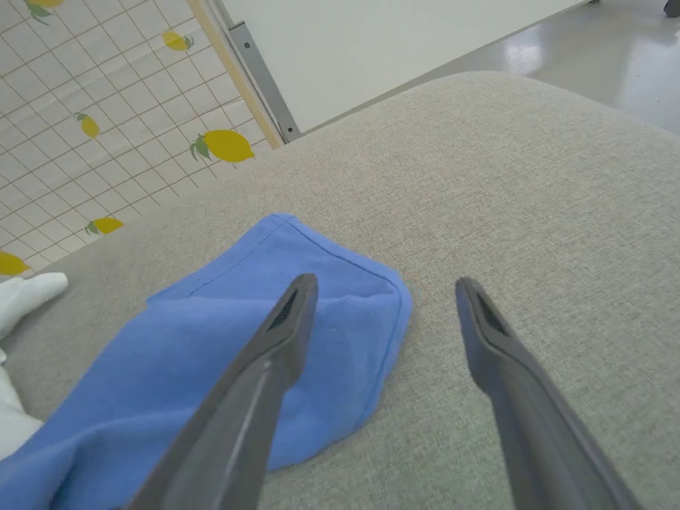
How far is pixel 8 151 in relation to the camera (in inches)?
27.66

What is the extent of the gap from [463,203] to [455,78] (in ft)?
0.681

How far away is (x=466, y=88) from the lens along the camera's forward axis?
31.4 cm

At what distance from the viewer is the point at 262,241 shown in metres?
0.223

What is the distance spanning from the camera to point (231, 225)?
26.9 cm

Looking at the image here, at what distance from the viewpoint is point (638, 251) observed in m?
0.153

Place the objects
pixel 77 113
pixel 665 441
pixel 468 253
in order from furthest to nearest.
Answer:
pixel 77 113 > pixel 468 253 > pixel 665 441

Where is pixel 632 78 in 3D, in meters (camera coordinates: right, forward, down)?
(0.724, 0.779, -0.441)

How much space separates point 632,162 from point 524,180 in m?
0.067

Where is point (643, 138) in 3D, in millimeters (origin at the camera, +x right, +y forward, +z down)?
(202, 210, -78)

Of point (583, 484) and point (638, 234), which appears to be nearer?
point (583, 484)

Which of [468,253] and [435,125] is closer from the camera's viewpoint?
[468,253]

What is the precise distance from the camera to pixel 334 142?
1.033 ft

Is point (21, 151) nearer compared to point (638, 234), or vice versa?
point (638, 234)

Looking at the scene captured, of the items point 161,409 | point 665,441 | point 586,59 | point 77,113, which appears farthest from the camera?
point 586,59

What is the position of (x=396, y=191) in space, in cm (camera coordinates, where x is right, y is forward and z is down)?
(3.8, 23.3, -4.3)

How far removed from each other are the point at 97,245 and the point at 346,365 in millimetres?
289

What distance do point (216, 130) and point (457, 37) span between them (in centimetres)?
70.8

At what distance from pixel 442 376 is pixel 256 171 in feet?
0.820

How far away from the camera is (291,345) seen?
86 millimetres

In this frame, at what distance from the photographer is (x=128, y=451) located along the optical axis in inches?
5.86

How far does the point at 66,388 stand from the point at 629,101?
3.507 feet

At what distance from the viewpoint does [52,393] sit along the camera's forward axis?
207 millimetres
